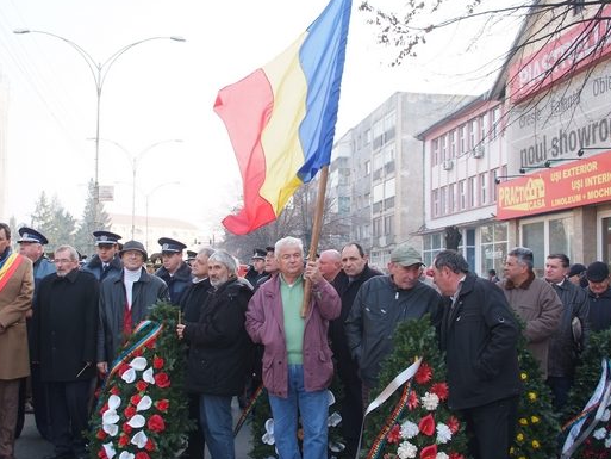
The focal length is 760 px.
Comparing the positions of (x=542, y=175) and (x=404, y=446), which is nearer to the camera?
(x=404, y=446)

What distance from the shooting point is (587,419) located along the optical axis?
7.06 metres

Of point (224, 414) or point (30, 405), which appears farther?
point (30, 405)

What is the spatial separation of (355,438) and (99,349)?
253cm

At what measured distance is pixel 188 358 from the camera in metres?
6.09

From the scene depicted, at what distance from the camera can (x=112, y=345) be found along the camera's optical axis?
7.25 m

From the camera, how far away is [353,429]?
244 inches

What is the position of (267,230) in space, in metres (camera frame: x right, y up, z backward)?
(-2.62, -0.08, -51.70)

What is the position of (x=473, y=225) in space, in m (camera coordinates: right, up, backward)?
(8.08, 0.17, -36.68)

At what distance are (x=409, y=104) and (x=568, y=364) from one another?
53402 millimetres

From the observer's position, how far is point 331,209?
67.8 meters

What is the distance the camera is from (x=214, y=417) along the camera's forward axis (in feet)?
19.5

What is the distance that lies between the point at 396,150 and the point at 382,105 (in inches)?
241

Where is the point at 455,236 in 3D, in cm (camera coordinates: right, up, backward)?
(500, -24, -2538)

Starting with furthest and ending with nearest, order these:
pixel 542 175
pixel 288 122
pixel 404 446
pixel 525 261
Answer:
1. pixel 542 175
2. pixel 525 261
3. pixel 288 122
4. pixel 404 446

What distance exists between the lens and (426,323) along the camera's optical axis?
512cm

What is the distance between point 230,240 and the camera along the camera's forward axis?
62036 millimetres

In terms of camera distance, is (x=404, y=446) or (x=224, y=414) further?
(x=224, y=414)

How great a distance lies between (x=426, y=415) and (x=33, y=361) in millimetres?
4133

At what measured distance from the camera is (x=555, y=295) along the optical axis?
6957 mm

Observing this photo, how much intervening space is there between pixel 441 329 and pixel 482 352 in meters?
0.55

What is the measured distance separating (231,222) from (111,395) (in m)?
1.76

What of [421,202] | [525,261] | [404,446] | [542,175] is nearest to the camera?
[404,446]
